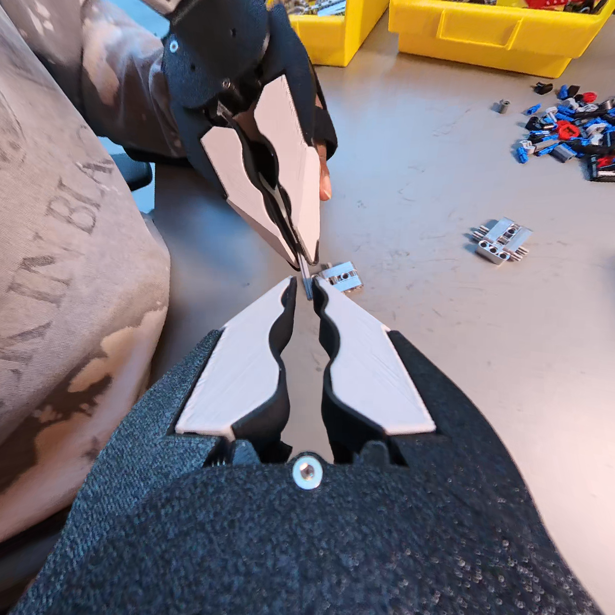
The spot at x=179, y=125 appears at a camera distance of 16.5 centimeters.
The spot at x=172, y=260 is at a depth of 25.5 centimeters.
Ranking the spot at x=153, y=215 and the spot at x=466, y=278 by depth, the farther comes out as the spot at x=153, y=215.
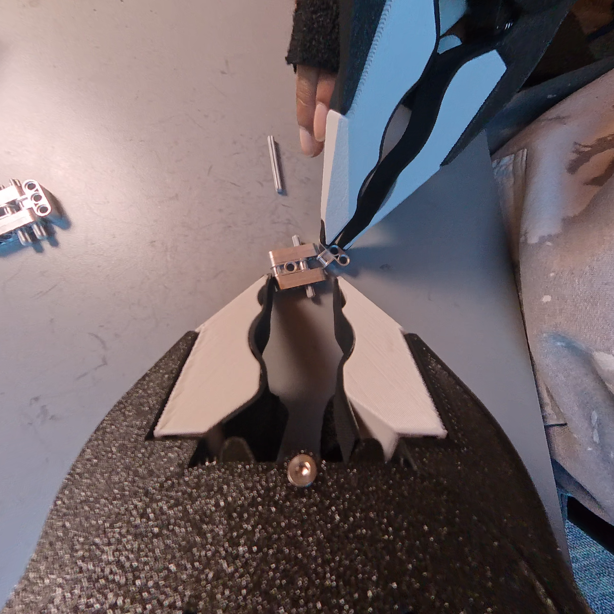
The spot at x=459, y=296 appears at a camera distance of 16.7 centimeters.
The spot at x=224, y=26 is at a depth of 18.6 centimeters.
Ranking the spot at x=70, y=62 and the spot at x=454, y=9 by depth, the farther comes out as the spot at x=70, y=62.
